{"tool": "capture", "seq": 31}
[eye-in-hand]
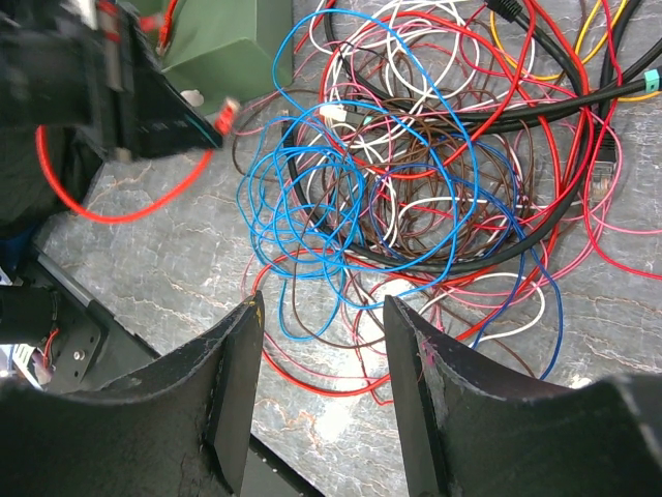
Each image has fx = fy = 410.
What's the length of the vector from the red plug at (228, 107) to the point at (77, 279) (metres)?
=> 0.278 m
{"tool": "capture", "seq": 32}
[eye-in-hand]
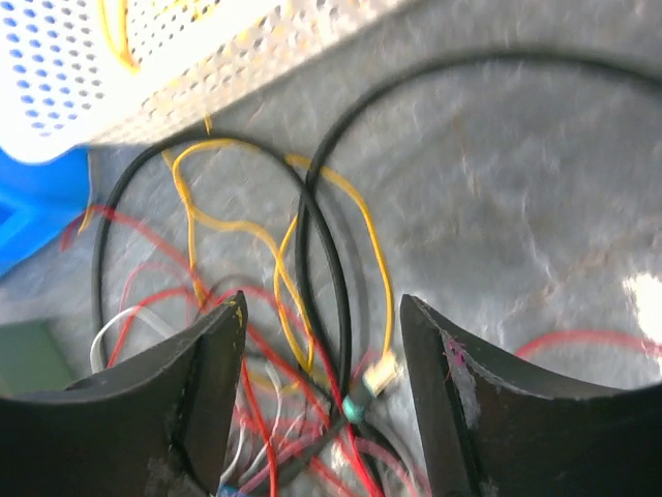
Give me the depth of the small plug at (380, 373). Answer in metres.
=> 0.180 m
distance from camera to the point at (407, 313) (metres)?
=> 0.141 m
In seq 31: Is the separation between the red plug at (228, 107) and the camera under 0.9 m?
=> Yes
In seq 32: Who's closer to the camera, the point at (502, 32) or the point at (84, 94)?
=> The point at (502, 32)
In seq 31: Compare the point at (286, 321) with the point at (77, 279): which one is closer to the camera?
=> The point at (286, 321)
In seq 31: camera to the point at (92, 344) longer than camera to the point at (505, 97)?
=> Yes
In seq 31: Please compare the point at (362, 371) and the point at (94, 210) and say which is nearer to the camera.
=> The point at (362, 371)
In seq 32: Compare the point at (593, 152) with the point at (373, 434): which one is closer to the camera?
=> The point at (593, 152)
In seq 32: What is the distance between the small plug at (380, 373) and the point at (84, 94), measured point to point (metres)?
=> 0.288 m
